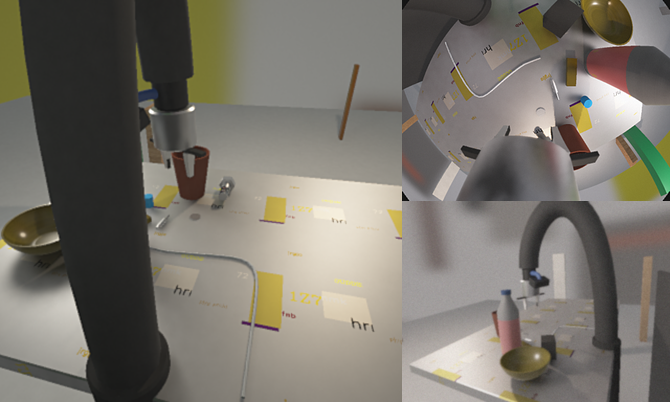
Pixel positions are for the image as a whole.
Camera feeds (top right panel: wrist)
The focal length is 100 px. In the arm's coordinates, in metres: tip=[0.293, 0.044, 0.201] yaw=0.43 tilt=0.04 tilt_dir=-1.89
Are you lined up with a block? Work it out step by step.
Block: pixel (571, 72)
Where the gripper would land: (536, 93)
Offset right in the image ≈ 0.071 m
Offset up in the image ≈ 0.051 m
Image right, in the arm's axes = (cos(yaw), sin(yaw)) = (cos(0.43), sin(0.43)) = (0.909, 0.417)
Image up, in the arm's axes = (-sin(yaw), cos(yaw)) = (-0.417, 0.909)
Move = offset right × image right + offset up × image up = 0.071 × (0.909, 0.417) + 0.051 × (-0.417, 0.909) = (0.043, 0.076) m
Target = tip + move = (0.293, 0.044) + (0.043, 0.076) = (0.336, 0.120) m
Distance to move = √(0.043² + 0.076²) = 0.087 m
Lined up (within 0.02 m)? 0.087 ≥ 0.02, so no
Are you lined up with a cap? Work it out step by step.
Cap: pixel (586, 101)
Where the gripper would land: (536, 93)
Offset right in the image ≈ 0.108 m
Offset up in the image ≈ -0.008 m
Image right, in the arm's axes = (cos(yaw), sin(yaw)) = (cos(0.43), sin(0.43)) = (0.909, 0.417)
Image up, in the arm's axes = (-sin(yaw), cos(yaw)) = (-0.417, 0.909)
Move = offset right × image right + offset up × image up = 0.108 × (0.909, 0.417) + (-0.008) × (-0.417, 0.909) = (0.102, 0.038) m
Target = tip + move = (0.293, 0.044) + (0.102, 0.038) = (0.395, 0.082) m
Distance to move = √(0.102² + 0.038²) = 0.109 m
Lined up (within 0.02 m)? 0.109 ≥ 0.02, so no
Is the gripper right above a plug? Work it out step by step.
Plug: pixel (554, 88)
Where the gripper would land: (536, 93)
Offset right in the image ≈ 0.039 m
Offset up in the image ≈ 0.015 m
Image right, in the arm's axes = (cos(yaw), sin(yaw)) = (cos(0.43), sin(0.43)) = (0.909, 0.417)
Image up, in the arm's axes = (-sin(yaw), cos(yaw)) = (-0.417, 0.909)
Move = offset right × image right + offset up × image up = 0.039 × (0.909, 0.417) + 0.015 × (-0.417, 0.909) = (0.029, 0.030) m
Target = tip + move = (0.293, 0.044) + (0.029, 0.030) = (0.322, 0.074) m
Distance to move = √(0.029² + 0.030²) = 0.042 m
Lined up (within 0.02 m)? 0.042 ≥ 0.02, so no
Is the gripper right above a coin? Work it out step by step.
Coin: pixel (540, 112)
Where the gripper would land: (536, 93)
Offset right in the image ≈ 0.011 m
Offset up in the image ≈ -0.045 m
Image right, in the arm's axes = (cos(yaw), sin(yaw)) = (cos(0.43), sin(0.43)) = (0.909, 0.417)
Image up, in the arm's axes = (-sin(yaw), cos(yaw)) = (-0.417, 0.909)
Move = offset right × image right + offset up × image up = 0.011 × (0.909, 0.417) + (-0.045) × (-0.417, 0.909) = (0.029, -0.036) m
Target = tip + move = (0.293, 0.044) + (0.029, -0.036) = (0.322, 0.008) m
Distance to move = √(0.029² + (-0.036)²) = 0.046 m
Lined up (within 0.02 m)? 0.046 ≥ 0.02, so no
